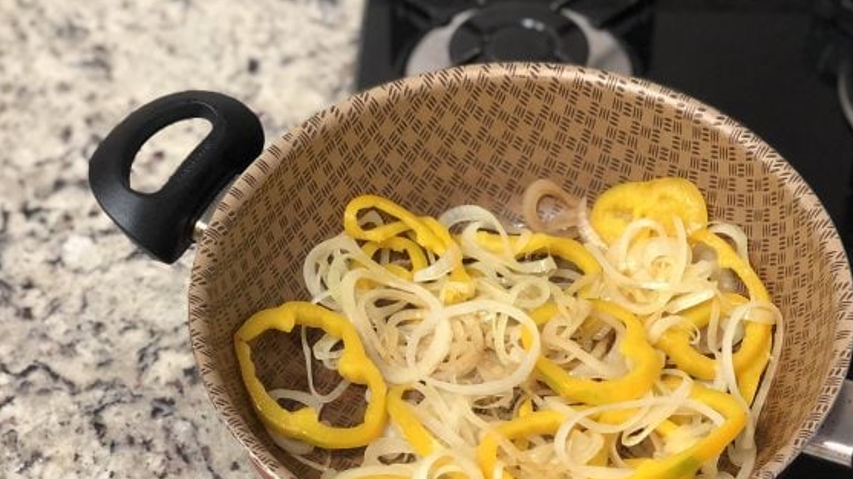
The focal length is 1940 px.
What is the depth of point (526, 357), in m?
0.859
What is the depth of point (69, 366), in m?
0.917
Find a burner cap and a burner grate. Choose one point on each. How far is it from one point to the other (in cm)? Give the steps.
Burner cap: at (518, 35), depth ≈ 101.9 cm
Burner grate: at (521, 23), depth ≈ 103.2 cm
Difference in the image plane ≈ 0.8 cm
Depth difference = 103.2 - 101.9 = 1.3 cm
Distance = √(difference in the image plane² + depth difference²) = √(0.8² + 1.3²) = 1.5 cm
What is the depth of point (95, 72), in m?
1.048
